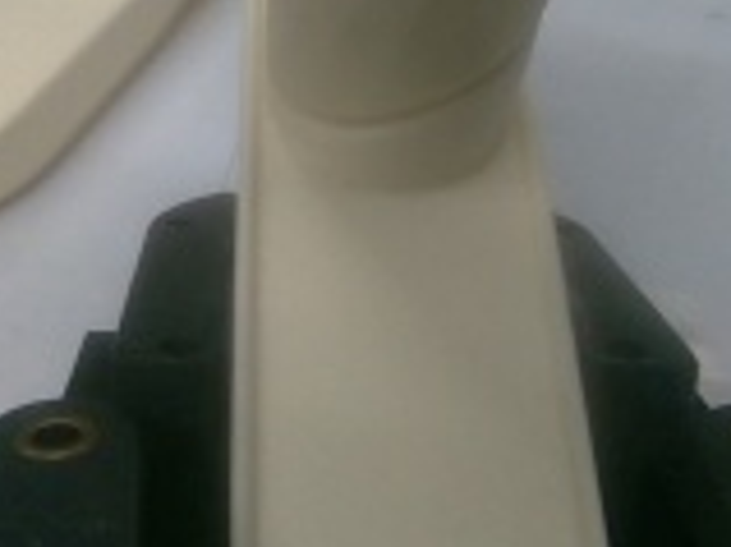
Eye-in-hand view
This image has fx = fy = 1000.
Measured from the camera, the farther of the spot at [250, 438] and the spot at [622, 71] is the spot at [622, 71].
From the lens, the spot at [282, 461] is about 77 mm away.
The distance between the camera and the spot at [121, 144] comes out to 215 mm.
